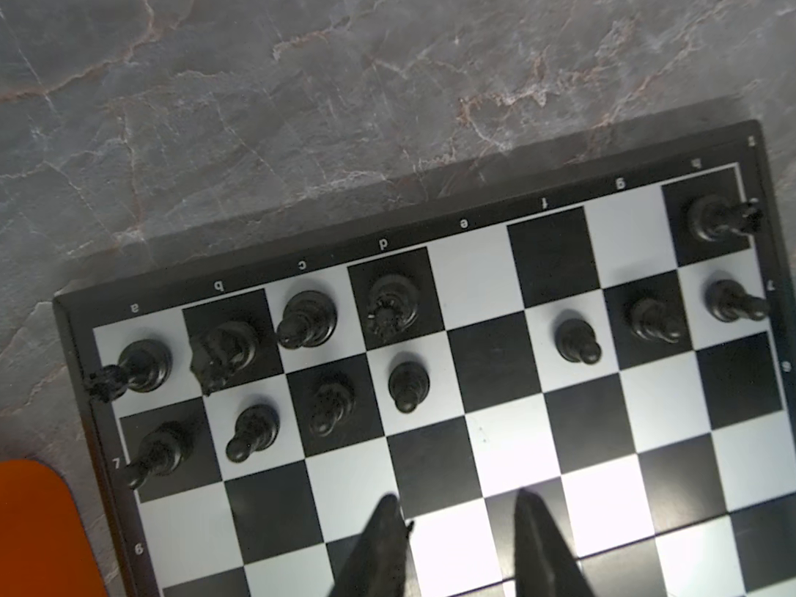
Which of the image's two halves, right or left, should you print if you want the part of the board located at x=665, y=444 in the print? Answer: right
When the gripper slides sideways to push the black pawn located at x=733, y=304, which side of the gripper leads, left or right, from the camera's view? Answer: right
